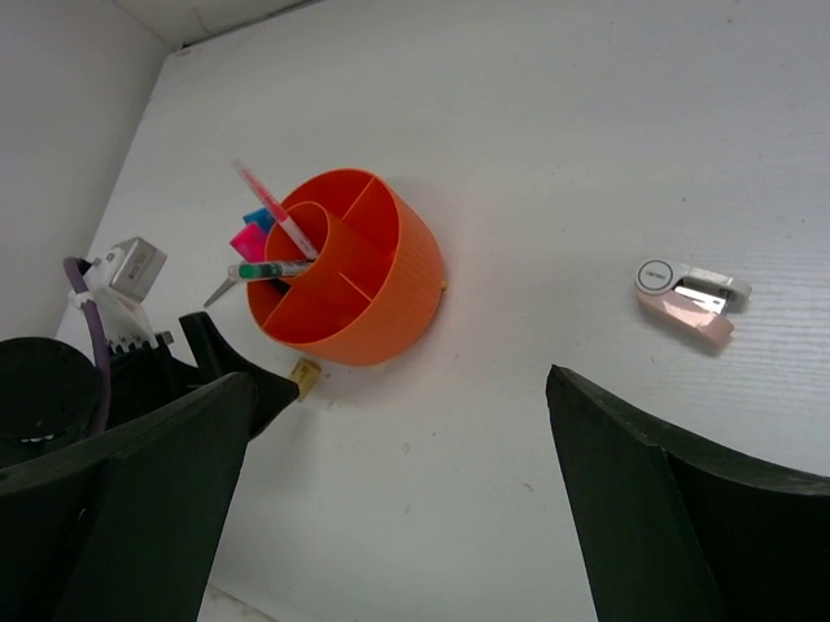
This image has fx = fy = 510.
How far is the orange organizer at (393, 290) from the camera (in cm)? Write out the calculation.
Actual span ≈ 13.8 cm
Opposite edges: (316, 355), (389, 188)
Span in the image = √((389 - 316)² + (355 - 188)²) = 182 px
Depth = focal length · actual span / span in the image = 510 · 13.8 / 182 = 38.7 cm
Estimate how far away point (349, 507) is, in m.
0.418
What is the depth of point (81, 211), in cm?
79.7
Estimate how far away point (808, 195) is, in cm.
32.5
